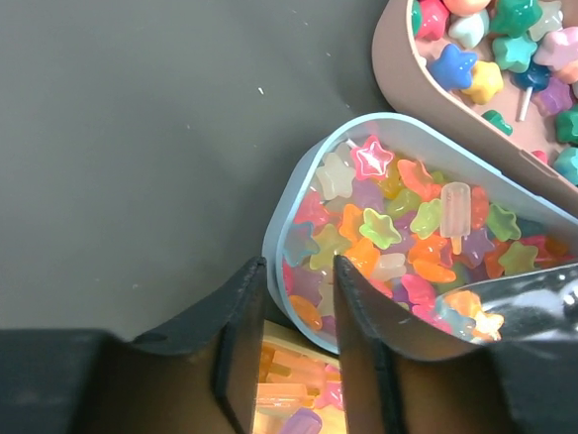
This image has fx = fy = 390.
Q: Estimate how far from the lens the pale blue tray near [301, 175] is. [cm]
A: 16.5 cm
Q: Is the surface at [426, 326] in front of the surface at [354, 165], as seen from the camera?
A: Yes
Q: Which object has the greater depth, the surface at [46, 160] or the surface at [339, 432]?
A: The surface at [46, 160]
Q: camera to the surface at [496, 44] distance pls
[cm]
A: 21.1 cm
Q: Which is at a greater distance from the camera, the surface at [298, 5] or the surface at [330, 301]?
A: The surface at [298, 5]
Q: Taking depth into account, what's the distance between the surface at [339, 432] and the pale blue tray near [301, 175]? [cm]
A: 11.0 cm
